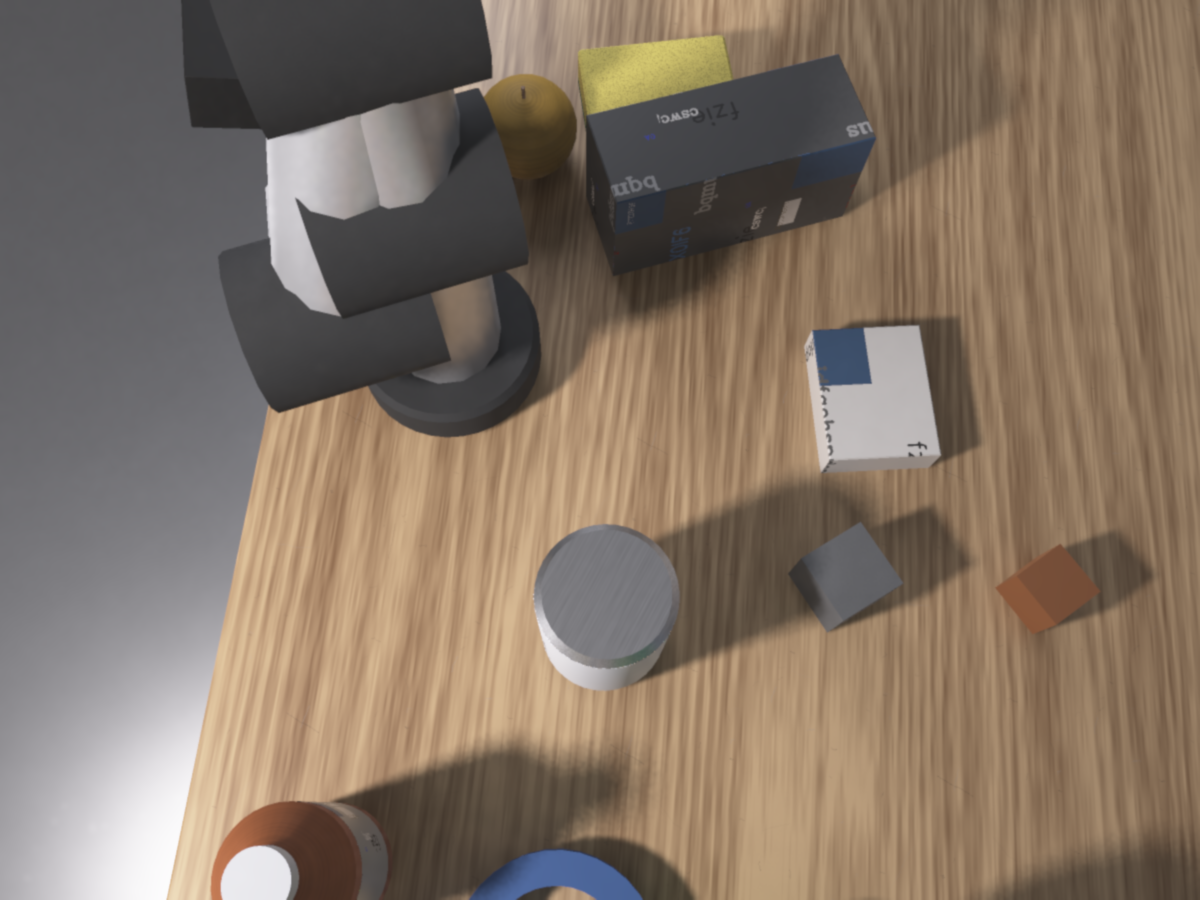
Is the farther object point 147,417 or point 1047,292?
point 147,417

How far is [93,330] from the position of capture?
1.51 metres

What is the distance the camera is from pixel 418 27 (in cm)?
40.1

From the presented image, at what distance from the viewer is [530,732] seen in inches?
24.30

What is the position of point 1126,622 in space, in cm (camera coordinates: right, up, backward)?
(31.9, -10.5, -64.2)

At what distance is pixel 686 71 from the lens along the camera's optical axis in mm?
728

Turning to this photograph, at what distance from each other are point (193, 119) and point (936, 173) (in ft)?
1.60

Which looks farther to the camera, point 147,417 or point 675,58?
point 147,417

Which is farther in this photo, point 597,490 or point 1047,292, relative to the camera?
point 1047,292

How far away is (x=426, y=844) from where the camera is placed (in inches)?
23.49

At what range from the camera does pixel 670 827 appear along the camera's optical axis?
60.1 cm

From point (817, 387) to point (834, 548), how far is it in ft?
0.36

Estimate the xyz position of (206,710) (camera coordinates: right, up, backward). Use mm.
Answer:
(-230, -152, -620)

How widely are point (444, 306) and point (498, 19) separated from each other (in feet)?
1.08

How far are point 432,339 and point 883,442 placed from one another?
0.938ft

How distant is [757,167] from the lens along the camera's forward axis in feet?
2.09

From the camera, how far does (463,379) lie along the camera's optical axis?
25.54 inches

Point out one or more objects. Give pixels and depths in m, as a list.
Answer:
- cube [844,577]: 0.606 m
